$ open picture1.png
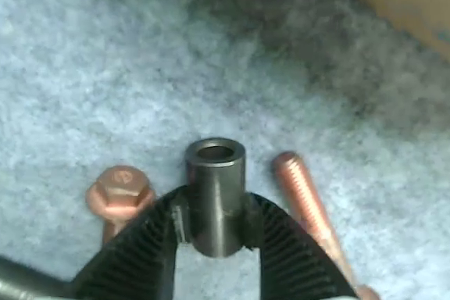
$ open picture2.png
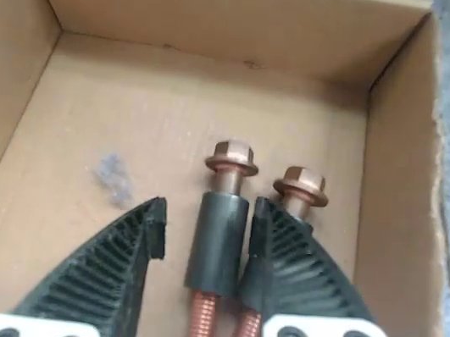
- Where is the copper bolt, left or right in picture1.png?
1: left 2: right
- 1
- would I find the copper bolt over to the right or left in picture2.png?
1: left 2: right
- 2
